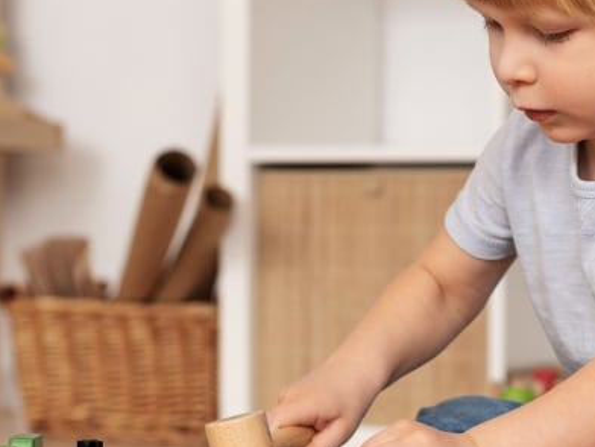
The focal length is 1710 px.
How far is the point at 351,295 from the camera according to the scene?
6.31 feet

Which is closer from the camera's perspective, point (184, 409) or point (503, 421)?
point (503, 421)

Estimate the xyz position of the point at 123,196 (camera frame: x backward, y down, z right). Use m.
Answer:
(-2.47, -0.04, -0.25)

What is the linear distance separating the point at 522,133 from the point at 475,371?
2.85 feet

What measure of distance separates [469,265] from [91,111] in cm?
151

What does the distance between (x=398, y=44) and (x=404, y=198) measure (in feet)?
1.47

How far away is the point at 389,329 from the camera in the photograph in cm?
103

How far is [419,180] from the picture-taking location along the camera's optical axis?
1885 mm

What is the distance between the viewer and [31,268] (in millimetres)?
2121

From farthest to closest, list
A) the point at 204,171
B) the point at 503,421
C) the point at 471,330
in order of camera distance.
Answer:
the point at 204,171
the point at 471,330
the point at 503,421

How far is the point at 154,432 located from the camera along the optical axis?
2045 mm

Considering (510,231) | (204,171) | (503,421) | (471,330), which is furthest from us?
(204,171)

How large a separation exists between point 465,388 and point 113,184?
79 cm

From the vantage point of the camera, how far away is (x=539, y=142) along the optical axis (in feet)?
3.37

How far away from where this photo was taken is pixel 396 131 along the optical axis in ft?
7.49

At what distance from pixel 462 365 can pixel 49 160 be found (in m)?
0.88

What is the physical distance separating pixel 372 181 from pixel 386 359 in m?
0.90

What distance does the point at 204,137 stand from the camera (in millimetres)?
2429

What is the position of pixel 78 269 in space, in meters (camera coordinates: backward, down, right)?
(-2.13, 0.06, -0.27)

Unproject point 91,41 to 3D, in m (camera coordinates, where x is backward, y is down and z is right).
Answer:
(-2.51, -0.26, -0.30)

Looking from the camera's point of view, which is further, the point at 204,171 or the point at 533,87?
the point at 204,171

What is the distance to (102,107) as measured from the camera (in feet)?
8.19
